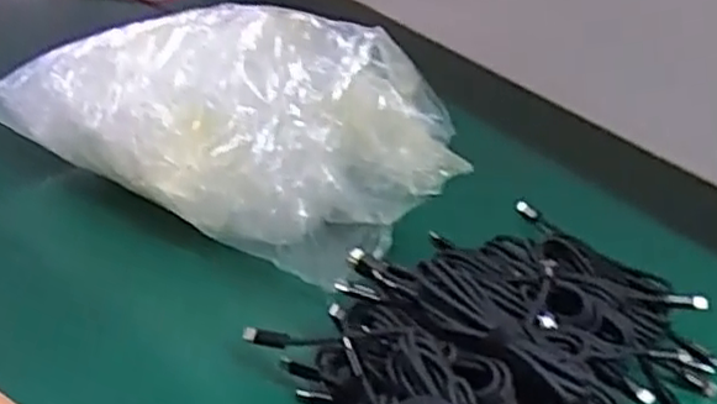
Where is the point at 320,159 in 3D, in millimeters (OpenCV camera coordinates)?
(-26, -28, 555)

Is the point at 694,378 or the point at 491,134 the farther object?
the point at 491,134

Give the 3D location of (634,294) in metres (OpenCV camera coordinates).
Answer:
(0.189, 0.063, 0.567)

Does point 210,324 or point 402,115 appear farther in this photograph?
point 210,324

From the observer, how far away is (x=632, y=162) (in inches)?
34.67

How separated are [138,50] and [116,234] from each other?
144 millimetres

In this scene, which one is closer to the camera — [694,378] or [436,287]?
[436,287]

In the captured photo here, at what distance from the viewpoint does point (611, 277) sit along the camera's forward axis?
22.99 inches

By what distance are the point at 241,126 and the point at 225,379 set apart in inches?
7.93

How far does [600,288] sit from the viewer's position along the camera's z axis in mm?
565

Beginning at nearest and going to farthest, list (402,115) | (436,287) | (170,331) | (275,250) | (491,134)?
(436,287) < (402,115) < (275,250) < (170,331) < (491,134)

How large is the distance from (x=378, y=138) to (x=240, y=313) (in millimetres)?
164

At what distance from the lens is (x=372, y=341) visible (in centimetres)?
46.1

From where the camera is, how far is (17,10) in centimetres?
113.6

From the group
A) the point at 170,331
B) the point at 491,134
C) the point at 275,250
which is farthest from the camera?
the point at 491,134

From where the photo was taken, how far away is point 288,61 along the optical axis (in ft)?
1.68

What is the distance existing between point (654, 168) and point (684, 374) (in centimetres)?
36.5

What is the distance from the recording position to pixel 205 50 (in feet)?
1.90

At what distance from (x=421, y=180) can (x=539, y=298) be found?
0.358 ft

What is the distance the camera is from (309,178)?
1.877 feet

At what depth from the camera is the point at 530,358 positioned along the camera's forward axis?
41.6 centimetres

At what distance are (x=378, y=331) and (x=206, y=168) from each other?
0.17m

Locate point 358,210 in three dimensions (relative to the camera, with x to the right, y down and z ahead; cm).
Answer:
(0.0, 0.6, 58.4)
